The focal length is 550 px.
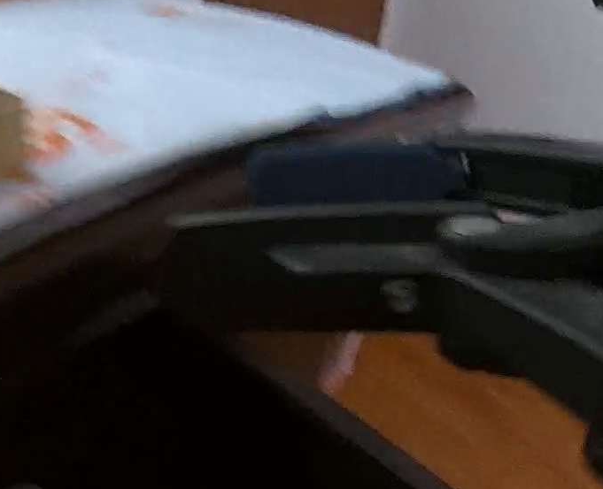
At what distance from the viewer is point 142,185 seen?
176mm

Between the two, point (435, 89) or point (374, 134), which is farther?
point (435, 89)

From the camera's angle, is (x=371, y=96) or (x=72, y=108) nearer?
(x=72, y=108)

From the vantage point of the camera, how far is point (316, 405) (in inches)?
9.26

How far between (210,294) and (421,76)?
0.376 meters

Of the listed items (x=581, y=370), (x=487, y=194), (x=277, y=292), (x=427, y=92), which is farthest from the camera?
(x=427, y=92)

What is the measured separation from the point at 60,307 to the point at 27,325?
0.042ft

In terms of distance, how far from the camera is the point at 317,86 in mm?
311

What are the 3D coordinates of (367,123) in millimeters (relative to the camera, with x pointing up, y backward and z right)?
(68, -299, 40)

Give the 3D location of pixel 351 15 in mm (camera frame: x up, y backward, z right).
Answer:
(635, -1413, 178)

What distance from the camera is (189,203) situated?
190mm

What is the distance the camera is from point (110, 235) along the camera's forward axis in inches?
6.37

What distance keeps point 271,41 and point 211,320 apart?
1.191 ft

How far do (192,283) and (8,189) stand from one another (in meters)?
0.098

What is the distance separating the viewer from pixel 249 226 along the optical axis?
0.089 metres

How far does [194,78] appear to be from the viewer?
28.5 cm

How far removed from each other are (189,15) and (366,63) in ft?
0.594

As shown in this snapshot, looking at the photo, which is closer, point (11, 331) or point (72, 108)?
point (11, 331)

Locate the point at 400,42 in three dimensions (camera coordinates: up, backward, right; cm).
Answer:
(65.4, -164.8, 35.2)

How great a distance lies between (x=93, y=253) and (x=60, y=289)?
0.049ft

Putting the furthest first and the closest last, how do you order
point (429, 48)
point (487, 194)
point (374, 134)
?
point (429, 48), point (374, 134), point (487, 194)

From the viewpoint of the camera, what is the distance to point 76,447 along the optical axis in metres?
0.248

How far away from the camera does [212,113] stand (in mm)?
237
